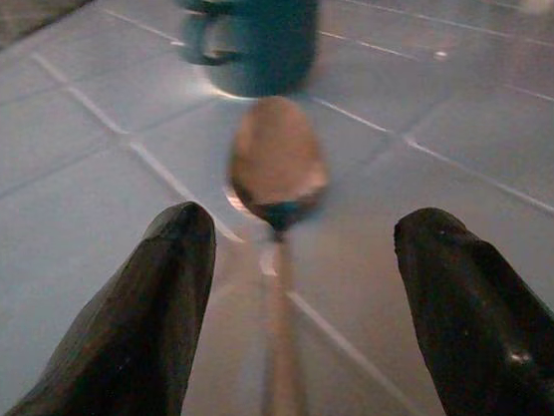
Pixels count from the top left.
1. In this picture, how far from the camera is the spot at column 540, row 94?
Close to 22.6 cm.
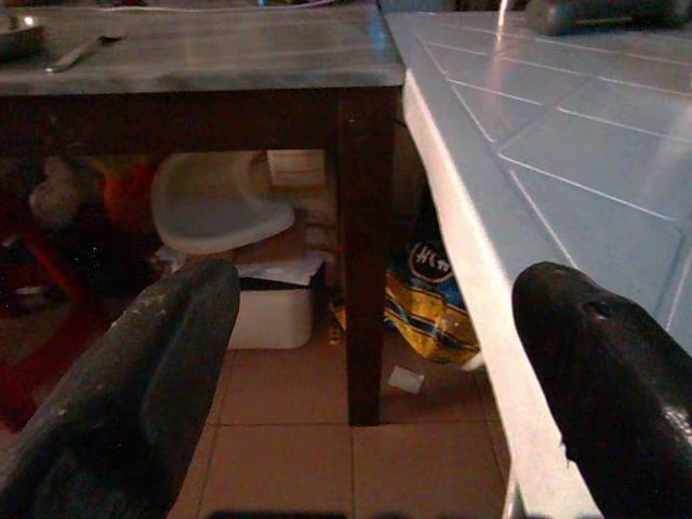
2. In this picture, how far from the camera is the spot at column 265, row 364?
Close to 97.4 cm.
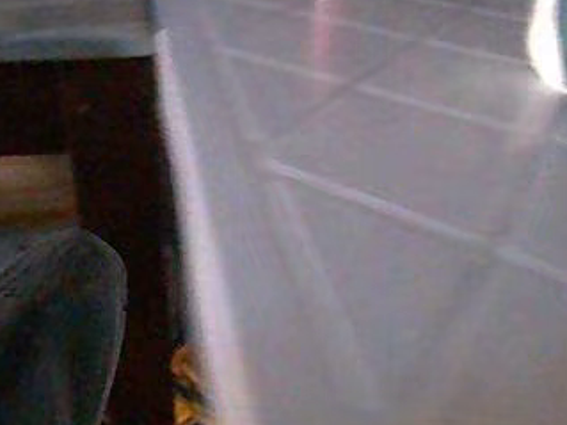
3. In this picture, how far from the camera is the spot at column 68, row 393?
Close to 8.1 cm.
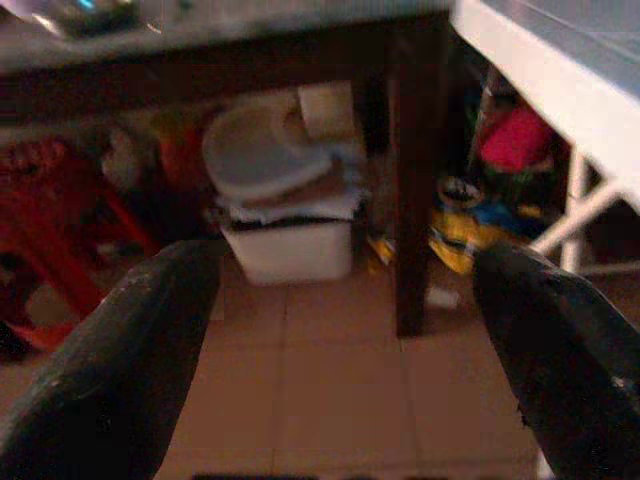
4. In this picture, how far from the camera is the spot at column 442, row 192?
Close to 99.8 cm.
